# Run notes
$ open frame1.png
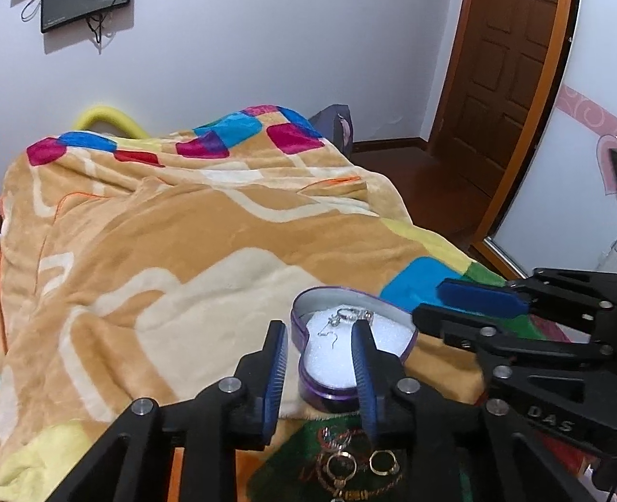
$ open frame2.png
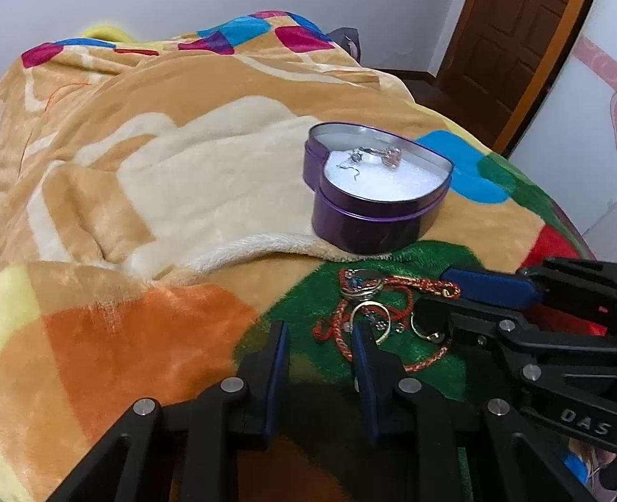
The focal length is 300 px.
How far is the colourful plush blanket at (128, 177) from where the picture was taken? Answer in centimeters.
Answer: 17.5
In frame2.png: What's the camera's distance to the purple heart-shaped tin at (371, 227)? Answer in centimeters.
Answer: 14.3
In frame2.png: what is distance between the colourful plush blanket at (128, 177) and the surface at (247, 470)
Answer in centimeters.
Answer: 19.0
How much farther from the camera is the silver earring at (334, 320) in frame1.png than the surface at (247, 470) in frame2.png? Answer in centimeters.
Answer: 15.7
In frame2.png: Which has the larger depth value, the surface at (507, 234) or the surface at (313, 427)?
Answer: surface at (507, 234)
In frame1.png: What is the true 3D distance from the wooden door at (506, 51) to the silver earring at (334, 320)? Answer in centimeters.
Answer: 191.3
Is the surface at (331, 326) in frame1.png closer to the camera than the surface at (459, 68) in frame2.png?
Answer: yes
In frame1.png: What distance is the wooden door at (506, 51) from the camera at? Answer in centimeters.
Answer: 114.2
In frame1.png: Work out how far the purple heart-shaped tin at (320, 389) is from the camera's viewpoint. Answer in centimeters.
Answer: 17.2
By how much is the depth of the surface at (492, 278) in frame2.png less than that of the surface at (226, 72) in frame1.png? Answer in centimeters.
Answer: 99.8
